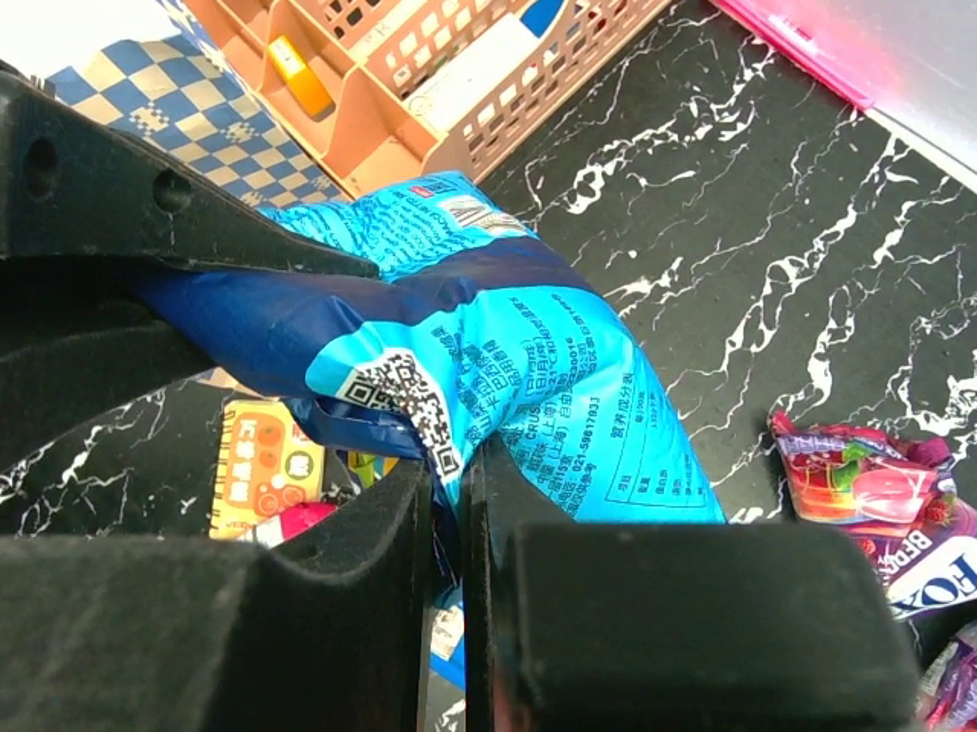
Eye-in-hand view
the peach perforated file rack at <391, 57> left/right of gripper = left
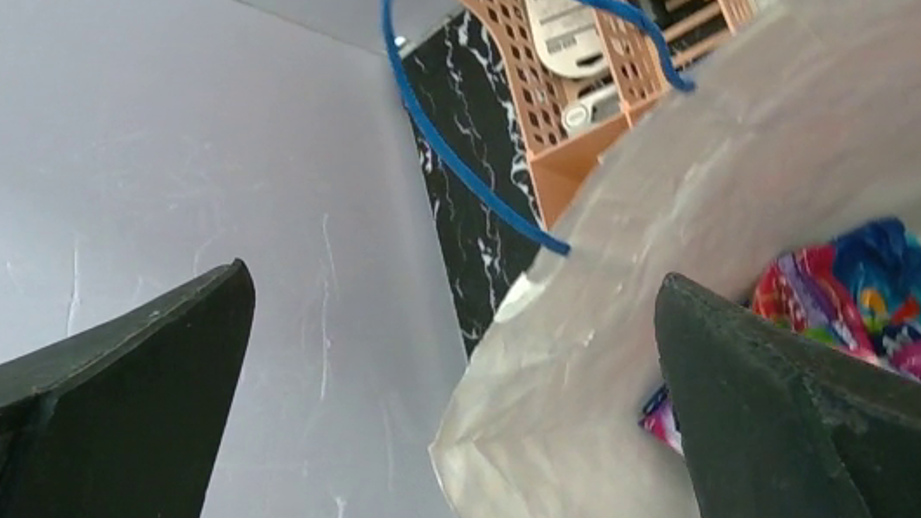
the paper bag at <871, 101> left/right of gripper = right
